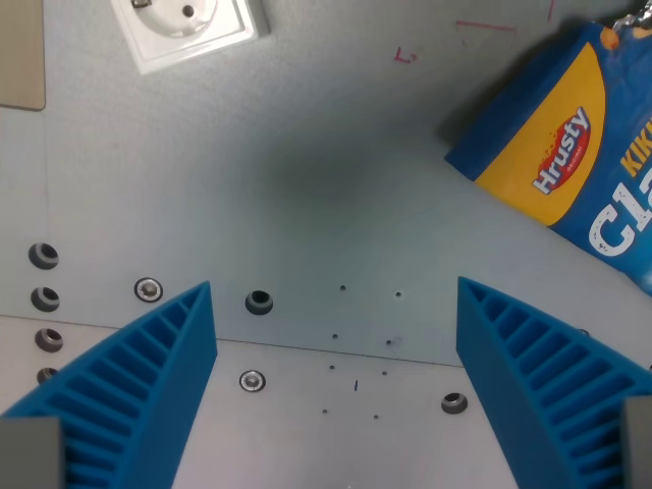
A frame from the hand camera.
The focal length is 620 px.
Input: Can you tell me whether the surface at column 464, row 213 or the white wall socket at column 188, row 25 is closer to the camera?
Output: the white wall socket at column 188, row 25
Input: I want to know how far the surface at column 269, row 235 is from the camera.
Output: about 38.3 centimeters
Input: Taking depth into account, what's the distance between the white wall socket at column 188, row 25 and the grey metal table at column 306, row 183?
Output: about 10.7 centimeters
